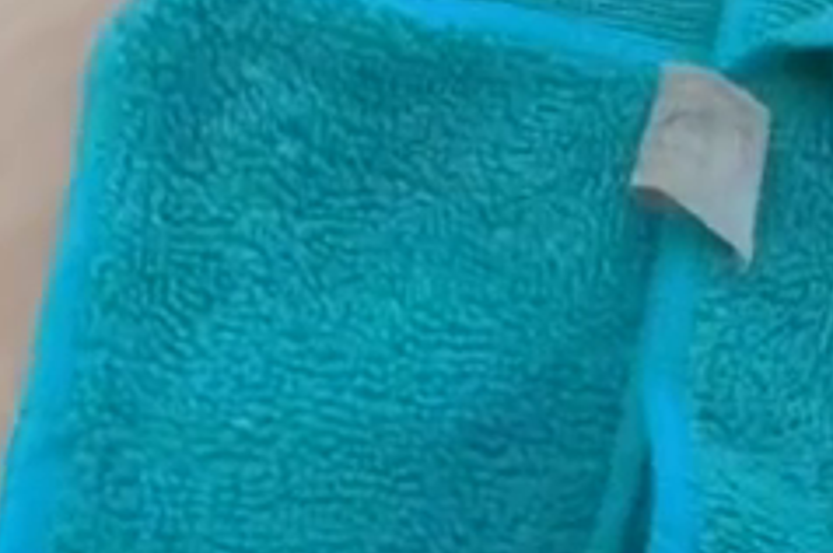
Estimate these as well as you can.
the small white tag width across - 0.018 metres
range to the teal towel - 0.149 metres
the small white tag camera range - 0.157 metres
